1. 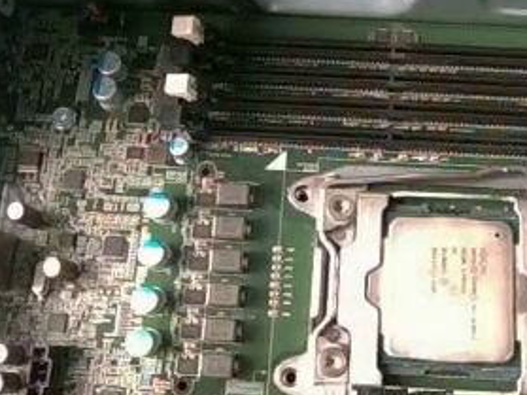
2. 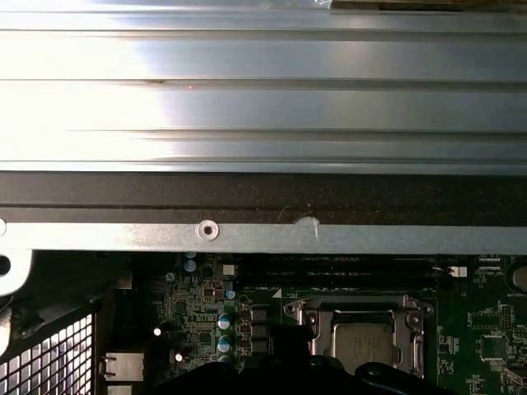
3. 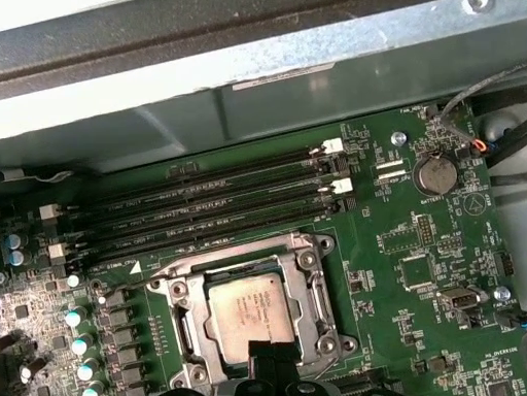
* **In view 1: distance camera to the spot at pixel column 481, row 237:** 22.6 cm
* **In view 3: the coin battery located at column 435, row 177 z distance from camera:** 22.0 cm
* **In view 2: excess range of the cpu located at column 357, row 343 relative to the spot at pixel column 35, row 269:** 13.4 cm
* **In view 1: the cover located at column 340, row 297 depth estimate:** 23.0 cm
